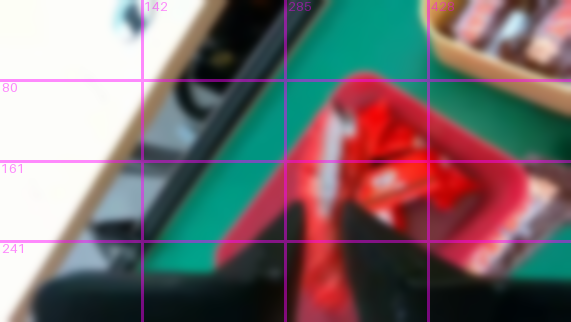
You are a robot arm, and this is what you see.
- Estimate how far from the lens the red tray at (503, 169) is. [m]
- about 0.169 metres
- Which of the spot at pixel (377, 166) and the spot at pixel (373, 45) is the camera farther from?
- the spot at pixel (373, 45)
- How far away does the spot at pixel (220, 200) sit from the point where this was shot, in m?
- about 0.315 metres
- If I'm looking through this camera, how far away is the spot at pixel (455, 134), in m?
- about 0.179 metres
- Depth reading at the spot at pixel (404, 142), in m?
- about 0.222 metres
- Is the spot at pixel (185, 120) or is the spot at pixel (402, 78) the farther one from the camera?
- the spot at pixel (185, 120)
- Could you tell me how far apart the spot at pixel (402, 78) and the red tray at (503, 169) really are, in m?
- about 0.115 metres
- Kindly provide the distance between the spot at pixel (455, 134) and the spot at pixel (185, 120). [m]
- about 1.324 metres
